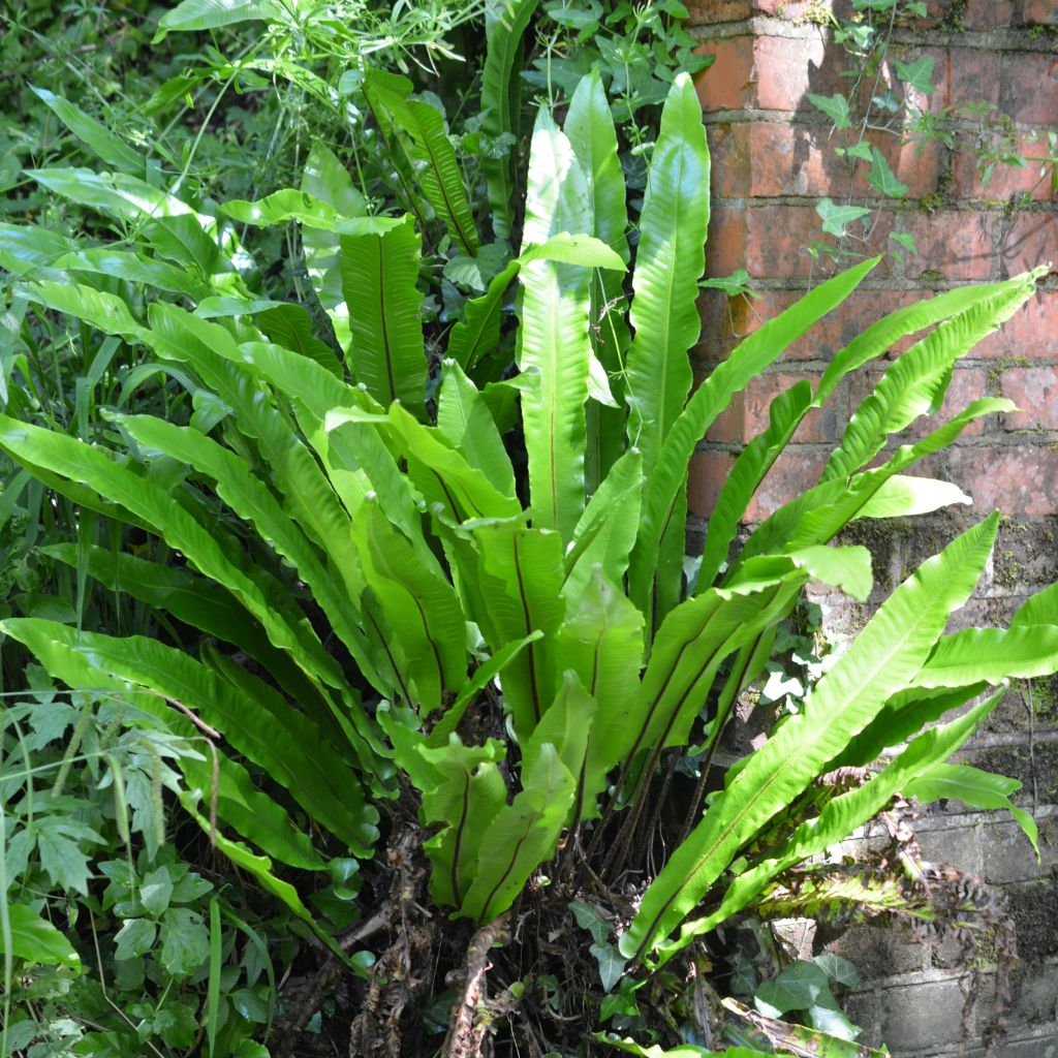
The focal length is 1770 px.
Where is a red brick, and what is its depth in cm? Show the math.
Position in the image: (808, 161)
Edge pixels: (713, 157), (937, 167)
Apparent span = sqrt((937 - 713)**2 + (167 - 157)**2) = 224 px
Actual span ~ 21.0 cm
Distance = focal length * actual span / apparent span = 1770 * 21.0 / 224 = 165.9 cm
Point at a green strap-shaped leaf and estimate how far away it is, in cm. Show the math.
Position in the image: (817, 730)
Edge pixels: (623, 953), (998, 518)
Apparent span = sqrt((998 - 623)**2 + (953 - 518)**2) = 574 px
Actual span ~ 47.0 cm
Distance = focal length * actual span / apparent span = 1770 * 47.0 / 574 = 144.9 cm
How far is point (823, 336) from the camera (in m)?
1.677
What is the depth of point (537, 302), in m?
1.567
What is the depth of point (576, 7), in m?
1.733
